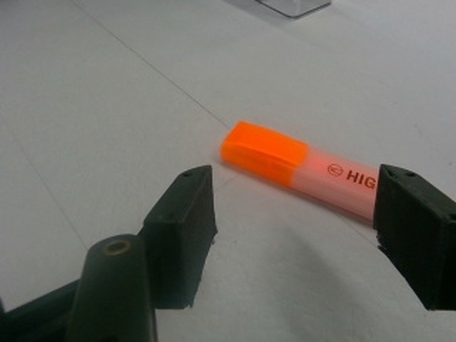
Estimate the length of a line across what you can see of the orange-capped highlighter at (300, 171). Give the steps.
Actual size ≈ 2.2 cm
Opposite edges: (294, 188), (311, 147)
Size in pixels = sqrt((311 - 294)^2 + (188 - 147)^2) = 44 px
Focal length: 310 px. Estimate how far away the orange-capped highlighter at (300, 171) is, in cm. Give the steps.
Distance = focal length * actual size / size in pixels = 310 * 2.2 / 44 = 15.5 cm
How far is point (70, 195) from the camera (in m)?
0.147
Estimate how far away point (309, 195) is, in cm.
15.4
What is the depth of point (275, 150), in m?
0.150
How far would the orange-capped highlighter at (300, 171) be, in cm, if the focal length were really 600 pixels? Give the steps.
Distance = focal length * actual size / size in pixels = 600 * 2.2 / 44 = 30.0 cm
